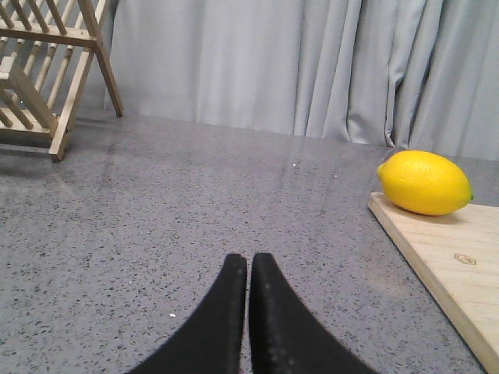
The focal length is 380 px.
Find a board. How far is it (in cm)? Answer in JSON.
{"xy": [444, 257], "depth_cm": 31.9}
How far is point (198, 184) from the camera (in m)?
0.453
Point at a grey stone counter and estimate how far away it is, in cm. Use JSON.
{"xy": [196, 210], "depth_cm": 38.3}
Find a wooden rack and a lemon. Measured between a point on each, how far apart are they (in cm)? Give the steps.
Wooden rack: at (43, 65), depth ≈ 52.2 cm
Lemon: at (426, 182), depth ≈ 37.4 cm
Gap across the image ≈ 47.4 cm
Depth gap = 52.2 - 37.4 = 14.8 cm
Total distance = √(gap across the image² + depth gap²) = √(47.4² + 14.8²) = 49.7 cm
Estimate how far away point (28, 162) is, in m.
0.446
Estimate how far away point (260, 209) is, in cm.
40.6
